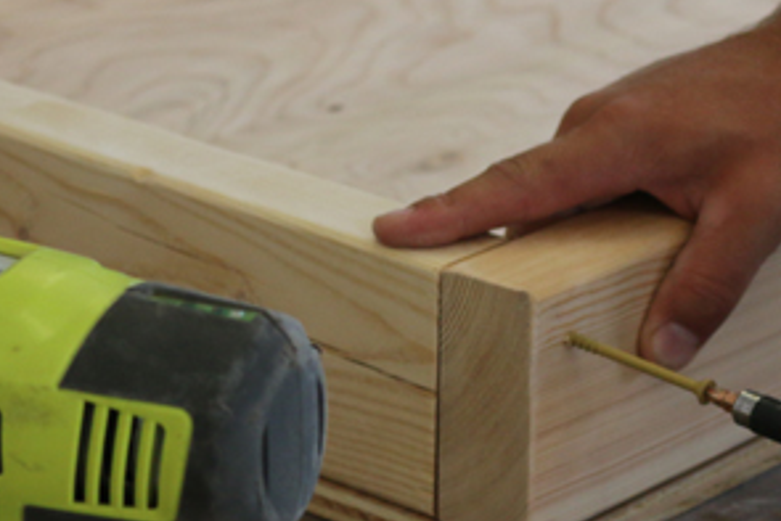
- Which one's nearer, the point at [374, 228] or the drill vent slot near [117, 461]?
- the drill vent slot near [117, 461]
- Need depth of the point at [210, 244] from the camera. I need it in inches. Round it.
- about 46 inches
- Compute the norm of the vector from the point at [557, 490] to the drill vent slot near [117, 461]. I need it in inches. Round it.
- about 12 inches
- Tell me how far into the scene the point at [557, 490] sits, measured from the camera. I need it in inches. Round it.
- about 45 inches
